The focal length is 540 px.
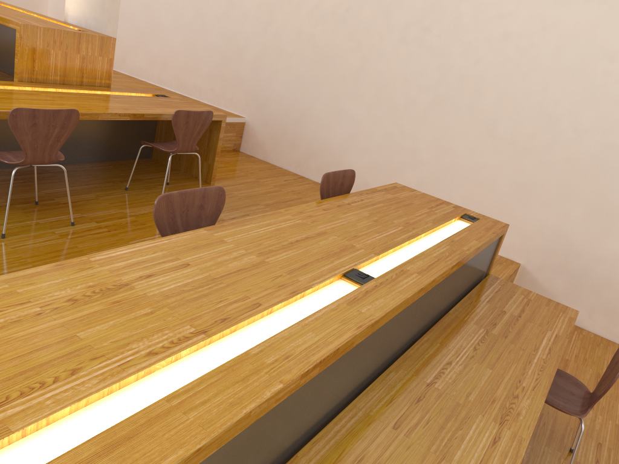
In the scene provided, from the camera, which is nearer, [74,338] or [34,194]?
[74,338]

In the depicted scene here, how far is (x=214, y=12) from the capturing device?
19.1 ft

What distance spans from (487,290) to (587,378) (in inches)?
49.7

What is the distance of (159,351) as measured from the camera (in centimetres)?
124

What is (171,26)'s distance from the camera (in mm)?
6177

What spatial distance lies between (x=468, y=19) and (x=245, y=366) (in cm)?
407

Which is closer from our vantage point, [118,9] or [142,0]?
[118,9]

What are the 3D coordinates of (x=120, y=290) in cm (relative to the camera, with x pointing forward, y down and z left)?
(145, 16, 51)

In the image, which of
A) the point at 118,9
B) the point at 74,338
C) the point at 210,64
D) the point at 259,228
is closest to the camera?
the point at 74,338

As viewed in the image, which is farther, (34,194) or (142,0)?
(142,0)

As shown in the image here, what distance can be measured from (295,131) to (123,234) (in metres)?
2.72

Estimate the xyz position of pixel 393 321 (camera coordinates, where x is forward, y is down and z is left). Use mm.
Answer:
(1858, 311, -290)

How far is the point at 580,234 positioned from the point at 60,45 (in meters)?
4.18

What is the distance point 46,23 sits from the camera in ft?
12.9

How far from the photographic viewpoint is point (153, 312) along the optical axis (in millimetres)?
1388

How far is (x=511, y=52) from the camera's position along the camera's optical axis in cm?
431

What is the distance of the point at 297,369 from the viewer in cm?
130

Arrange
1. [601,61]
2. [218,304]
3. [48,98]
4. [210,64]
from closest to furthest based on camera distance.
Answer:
[218,304] < [48,98] < [601,61] < [210,64]

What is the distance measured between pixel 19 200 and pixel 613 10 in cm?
429

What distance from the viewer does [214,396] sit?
1141 millimetres

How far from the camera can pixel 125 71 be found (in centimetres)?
670

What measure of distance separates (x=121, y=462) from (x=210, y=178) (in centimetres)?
373

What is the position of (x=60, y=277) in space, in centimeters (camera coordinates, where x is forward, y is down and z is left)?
(144, 12, 67)
